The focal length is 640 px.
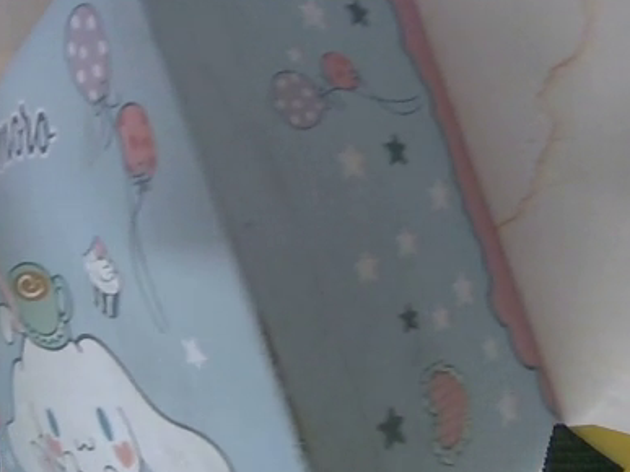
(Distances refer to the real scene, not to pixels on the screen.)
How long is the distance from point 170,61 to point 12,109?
0.196 ft

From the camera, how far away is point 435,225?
0.430 ft

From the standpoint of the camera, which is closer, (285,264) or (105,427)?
(285,264)

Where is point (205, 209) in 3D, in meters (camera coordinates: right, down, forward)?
(-0.017, -0.004, 0.097)

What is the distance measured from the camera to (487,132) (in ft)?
0.478

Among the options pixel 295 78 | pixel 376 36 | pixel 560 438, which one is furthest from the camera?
pixel 376 36

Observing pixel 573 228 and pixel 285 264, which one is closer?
pixel 285 264

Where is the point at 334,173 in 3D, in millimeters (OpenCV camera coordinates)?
(3, -11, 115)

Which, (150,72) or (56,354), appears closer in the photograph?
(150,72)

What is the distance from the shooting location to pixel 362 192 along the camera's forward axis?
0.388 ft

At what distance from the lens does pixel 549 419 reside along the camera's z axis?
14.2 cm

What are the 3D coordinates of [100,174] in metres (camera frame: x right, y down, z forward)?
(-0.040, -0.011, 0.116)

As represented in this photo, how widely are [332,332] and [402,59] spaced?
0.221 feet

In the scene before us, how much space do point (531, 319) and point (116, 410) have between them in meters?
0.094

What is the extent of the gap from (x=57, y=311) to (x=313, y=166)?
74 millimetres

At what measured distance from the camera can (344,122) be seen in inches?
4.76

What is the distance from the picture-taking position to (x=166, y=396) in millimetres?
118

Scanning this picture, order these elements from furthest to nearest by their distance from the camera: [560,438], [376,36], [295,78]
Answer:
[376,36]
[295,78]
[560,438]

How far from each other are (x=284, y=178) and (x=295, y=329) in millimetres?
25

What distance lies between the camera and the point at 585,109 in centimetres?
13.0

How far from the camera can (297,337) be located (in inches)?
3.89

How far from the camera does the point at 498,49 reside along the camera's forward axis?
0.458ft

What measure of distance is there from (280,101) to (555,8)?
0.199ft
